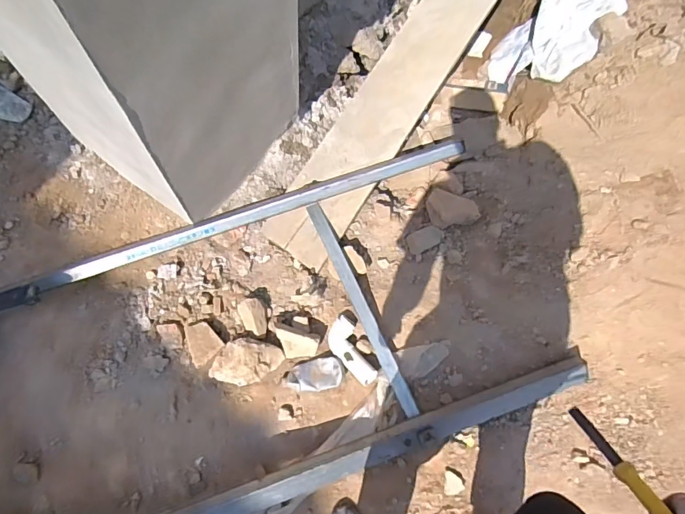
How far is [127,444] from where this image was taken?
1198mm

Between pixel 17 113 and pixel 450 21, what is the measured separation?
1.462m

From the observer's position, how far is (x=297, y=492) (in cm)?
107.8

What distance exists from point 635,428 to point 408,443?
1.953ft

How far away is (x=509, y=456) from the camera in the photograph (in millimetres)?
1183

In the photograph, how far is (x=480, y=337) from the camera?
128.0 cm

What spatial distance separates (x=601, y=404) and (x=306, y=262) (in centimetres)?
87.7

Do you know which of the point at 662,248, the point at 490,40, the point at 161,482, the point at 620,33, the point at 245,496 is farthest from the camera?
the point at 490,40

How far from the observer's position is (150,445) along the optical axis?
3.946ft

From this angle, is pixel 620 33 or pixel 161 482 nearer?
pixel 161 482

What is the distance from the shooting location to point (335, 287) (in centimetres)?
137.6

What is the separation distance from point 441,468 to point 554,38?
4.805 feet

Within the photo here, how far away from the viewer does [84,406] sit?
1.211 meters

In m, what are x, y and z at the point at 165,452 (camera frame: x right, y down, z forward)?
(-0.470, 0.519, 1.198)

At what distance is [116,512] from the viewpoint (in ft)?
3.728

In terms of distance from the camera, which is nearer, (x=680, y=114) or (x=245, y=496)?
(x=245, y=496)

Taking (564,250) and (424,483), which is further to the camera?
(564,250)

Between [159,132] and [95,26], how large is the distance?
0.293 m

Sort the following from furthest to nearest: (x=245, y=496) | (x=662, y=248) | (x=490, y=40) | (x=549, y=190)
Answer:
(x=490, y=40)
(x=549, y=190)
(x=662, y=248)
(x=245, y=496)

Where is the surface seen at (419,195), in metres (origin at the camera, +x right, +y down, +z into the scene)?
(0.254, -0.204, 1.552)

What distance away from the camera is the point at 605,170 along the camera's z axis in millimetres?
1405

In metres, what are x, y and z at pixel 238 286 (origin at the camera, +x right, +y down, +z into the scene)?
(-0.307, 0.086, 1.348)

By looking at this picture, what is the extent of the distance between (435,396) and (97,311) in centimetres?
100.3
